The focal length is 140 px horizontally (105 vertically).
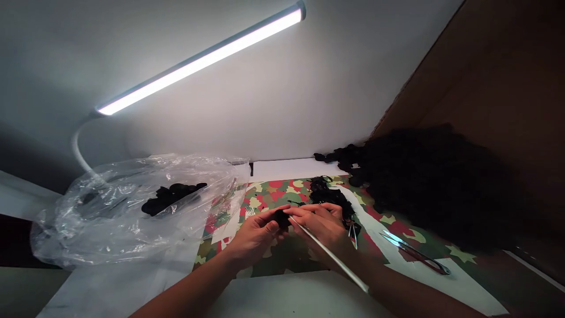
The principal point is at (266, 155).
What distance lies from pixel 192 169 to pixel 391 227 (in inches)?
22.82

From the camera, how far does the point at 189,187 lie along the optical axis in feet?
1.427

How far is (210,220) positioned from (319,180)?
14.00 inches

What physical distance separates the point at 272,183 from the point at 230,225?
0.195 m

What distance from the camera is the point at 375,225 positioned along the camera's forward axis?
33.1 cm

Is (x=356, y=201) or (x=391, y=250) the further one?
(x=356, y=201)

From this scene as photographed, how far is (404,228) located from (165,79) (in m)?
0.629

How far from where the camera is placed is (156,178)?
0.425 m

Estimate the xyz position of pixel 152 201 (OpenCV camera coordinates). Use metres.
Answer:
(-0.322, 0.173, 0.390)

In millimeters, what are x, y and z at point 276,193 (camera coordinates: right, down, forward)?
(34, 154, 431)

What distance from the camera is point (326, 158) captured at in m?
0.555

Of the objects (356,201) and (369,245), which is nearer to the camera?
(369,245)

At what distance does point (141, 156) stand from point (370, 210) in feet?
2.536

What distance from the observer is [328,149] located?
564mm

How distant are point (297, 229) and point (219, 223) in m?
0.223

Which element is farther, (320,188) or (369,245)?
(320,188)

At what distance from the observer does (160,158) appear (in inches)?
15.65

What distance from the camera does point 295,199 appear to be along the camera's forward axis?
40.6 cm

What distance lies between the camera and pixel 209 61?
21.2 cm

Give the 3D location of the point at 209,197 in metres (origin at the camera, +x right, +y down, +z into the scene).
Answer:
(-0.162, 0.159, 0.393)

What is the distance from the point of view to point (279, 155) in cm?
57.5
